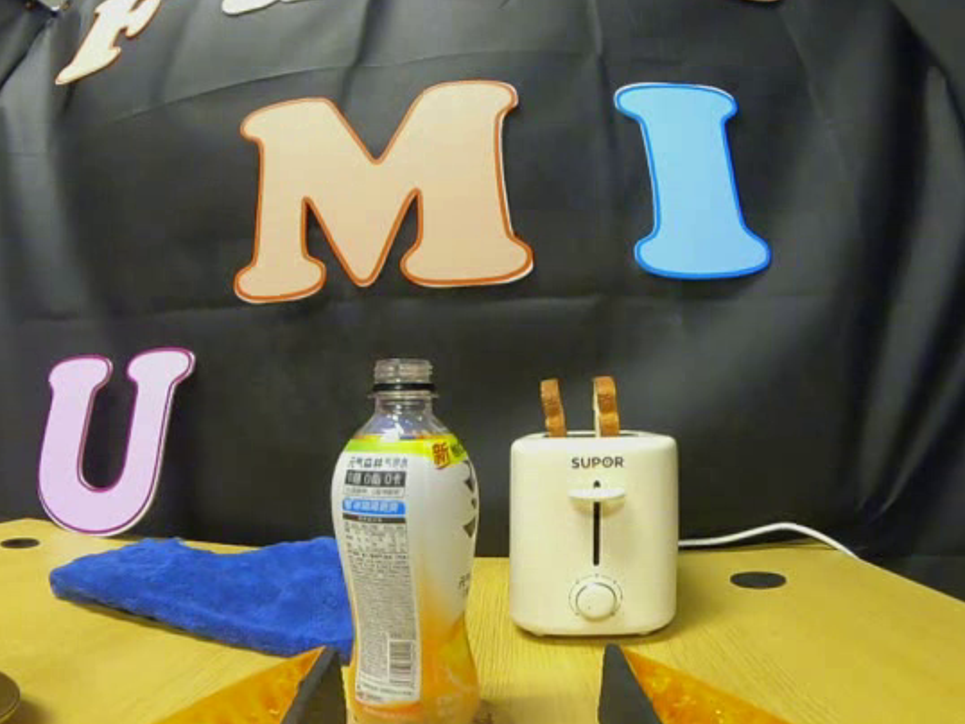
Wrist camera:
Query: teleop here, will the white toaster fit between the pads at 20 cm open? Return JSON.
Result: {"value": true}
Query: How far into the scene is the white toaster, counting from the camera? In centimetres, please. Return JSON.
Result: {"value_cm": 41.8}
